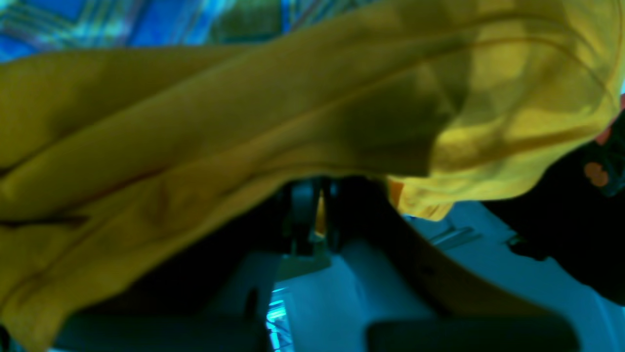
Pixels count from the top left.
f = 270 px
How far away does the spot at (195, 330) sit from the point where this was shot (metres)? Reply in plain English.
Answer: It's 0.038 metres away.
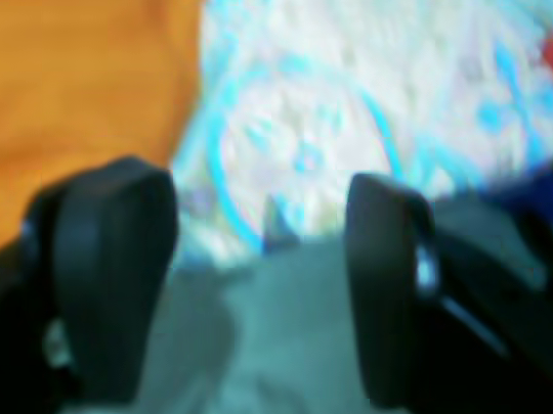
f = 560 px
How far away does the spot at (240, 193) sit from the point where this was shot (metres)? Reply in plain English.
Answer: It's 0.221 metres away.
